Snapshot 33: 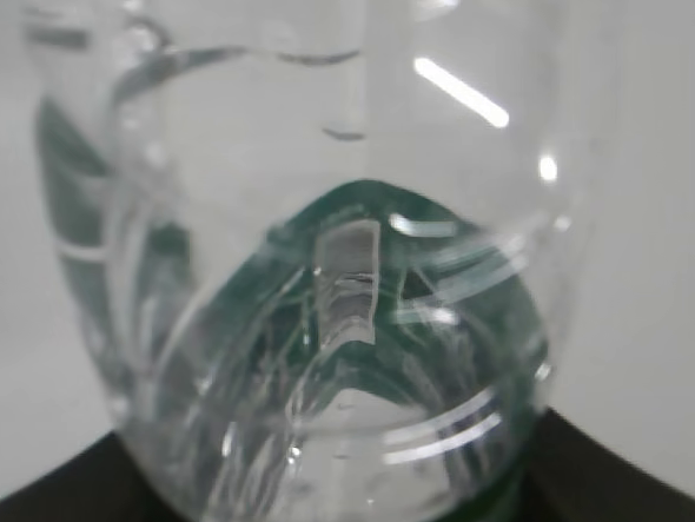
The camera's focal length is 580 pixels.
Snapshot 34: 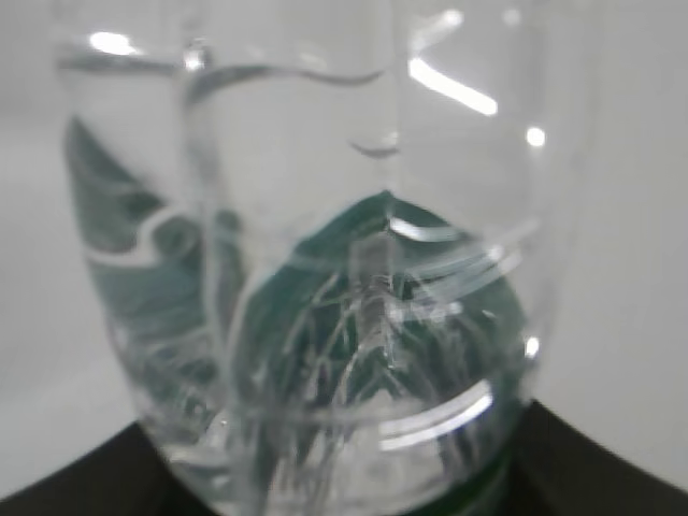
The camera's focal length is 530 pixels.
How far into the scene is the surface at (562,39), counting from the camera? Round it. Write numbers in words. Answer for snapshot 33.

thirteen inches

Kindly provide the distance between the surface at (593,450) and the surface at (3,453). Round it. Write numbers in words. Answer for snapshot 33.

ten inches

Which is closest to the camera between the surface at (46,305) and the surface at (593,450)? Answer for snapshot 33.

the surface at (593,450)

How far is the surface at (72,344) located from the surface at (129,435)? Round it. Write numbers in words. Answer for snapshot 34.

eight inches

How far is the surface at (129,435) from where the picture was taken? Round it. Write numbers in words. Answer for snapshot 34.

three inches

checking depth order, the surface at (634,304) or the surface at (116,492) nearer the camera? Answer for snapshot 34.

the surface at (116,492)

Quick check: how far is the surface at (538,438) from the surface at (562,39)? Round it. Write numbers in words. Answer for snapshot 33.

thirteen inches

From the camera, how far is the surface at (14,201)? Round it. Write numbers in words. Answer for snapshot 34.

eight inches

